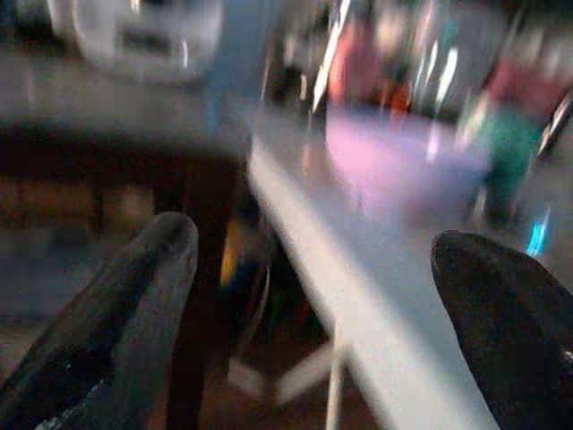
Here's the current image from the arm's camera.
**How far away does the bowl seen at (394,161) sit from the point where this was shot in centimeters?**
26.4 cm.

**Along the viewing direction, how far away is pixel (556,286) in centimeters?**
6.9 cm.

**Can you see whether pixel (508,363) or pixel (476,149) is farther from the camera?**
Pixel (476,149).

